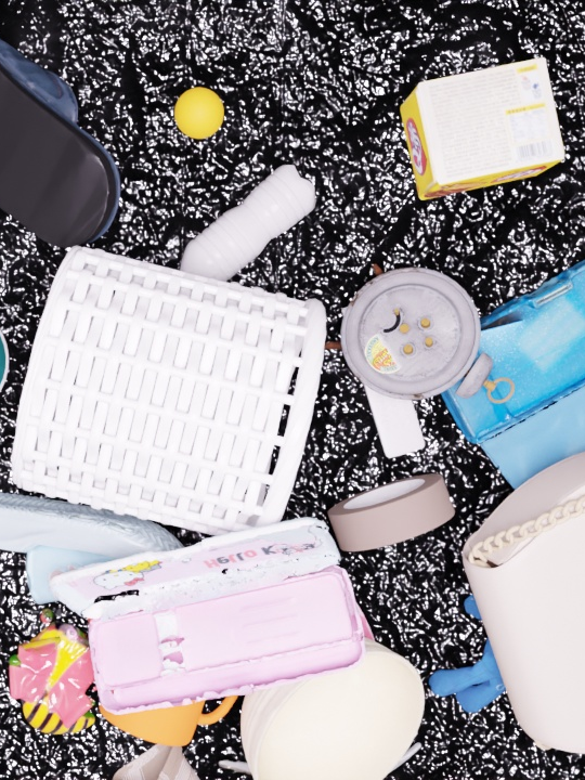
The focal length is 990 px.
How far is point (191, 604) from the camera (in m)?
0.640
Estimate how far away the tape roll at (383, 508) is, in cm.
78.2
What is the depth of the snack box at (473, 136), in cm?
80.0
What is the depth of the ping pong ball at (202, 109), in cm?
80.7
